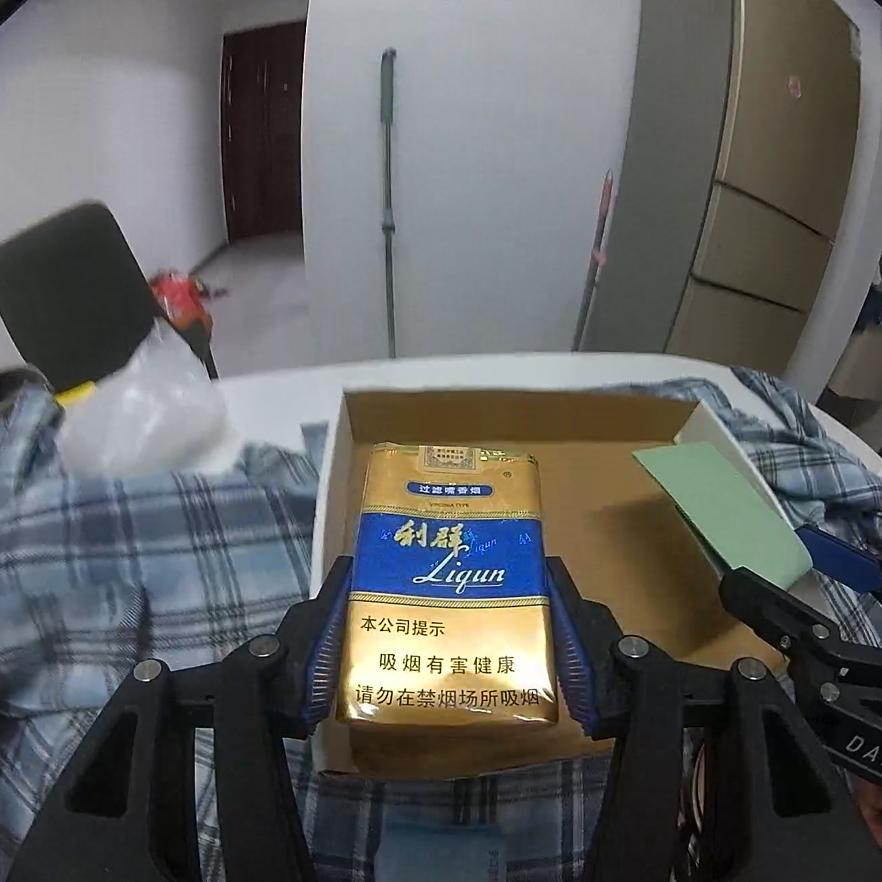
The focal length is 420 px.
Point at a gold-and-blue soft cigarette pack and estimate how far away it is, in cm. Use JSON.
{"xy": [453, 577], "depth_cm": 10.4}
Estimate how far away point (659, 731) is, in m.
0.051
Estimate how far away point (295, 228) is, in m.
3.144
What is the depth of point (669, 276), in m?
0.881
